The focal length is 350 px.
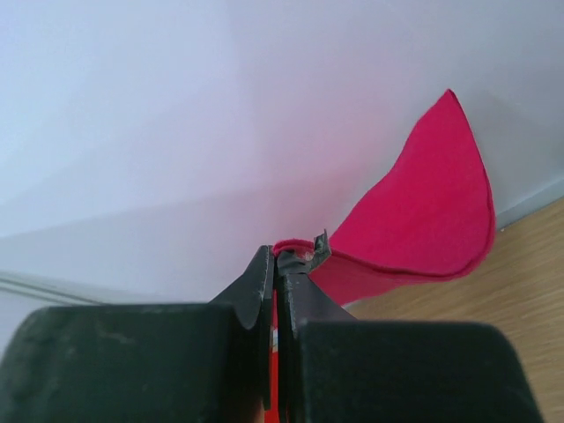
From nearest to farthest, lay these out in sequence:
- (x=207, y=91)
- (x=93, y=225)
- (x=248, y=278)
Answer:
1. (x=248, y=278)
2. (x=207, y=91)
3. (x=93, y=225)

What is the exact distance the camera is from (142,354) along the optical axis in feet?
0.104

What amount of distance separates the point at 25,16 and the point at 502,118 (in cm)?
60.8

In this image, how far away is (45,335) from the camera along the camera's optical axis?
0.108 ft

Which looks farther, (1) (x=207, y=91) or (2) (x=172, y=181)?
(2) (x=172, y=181)

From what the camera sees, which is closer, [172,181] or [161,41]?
[161,41]

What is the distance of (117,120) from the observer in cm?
48.4

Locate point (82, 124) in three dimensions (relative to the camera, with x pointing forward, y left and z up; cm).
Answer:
(49.0, 28.8, 12.4)

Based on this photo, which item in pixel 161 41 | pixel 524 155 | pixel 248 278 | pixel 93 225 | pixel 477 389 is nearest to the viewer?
pixel 477 389

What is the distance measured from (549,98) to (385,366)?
1.884 feet

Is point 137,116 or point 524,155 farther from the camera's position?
point 524,155

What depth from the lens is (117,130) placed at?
1.631ft

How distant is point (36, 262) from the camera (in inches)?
30.45

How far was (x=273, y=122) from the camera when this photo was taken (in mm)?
485

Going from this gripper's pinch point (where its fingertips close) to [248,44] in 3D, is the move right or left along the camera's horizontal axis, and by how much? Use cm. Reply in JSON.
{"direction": "left", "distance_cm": 3.7}

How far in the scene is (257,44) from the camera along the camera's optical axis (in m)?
0.401

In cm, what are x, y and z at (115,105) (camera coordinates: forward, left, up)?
(46.5, 22.8, 14.4)

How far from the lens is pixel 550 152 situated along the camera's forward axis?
20.80 inches

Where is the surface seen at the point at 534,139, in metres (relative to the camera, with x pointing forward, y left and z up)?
(0.510, -0.375, 0.107)

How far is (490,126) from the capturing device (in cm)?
49.2

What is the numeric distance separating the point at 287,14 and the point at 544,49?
1.014 ft

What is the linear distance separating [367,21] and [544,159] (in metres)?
0.377

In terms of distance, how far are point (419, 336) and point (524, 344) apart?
0.632 meters

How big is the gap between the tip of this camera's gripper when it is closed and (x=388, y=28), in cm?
35.0

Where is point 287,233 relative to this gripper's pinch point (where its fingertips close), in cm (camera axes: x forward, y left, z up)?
(53.9, -1.1, -2.6)

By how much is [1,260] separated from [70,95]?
540mm

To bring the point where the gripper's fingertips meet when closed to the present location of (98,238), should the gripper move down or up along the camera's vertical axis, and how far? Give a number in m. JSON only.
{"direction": "down", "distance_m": 0.038}
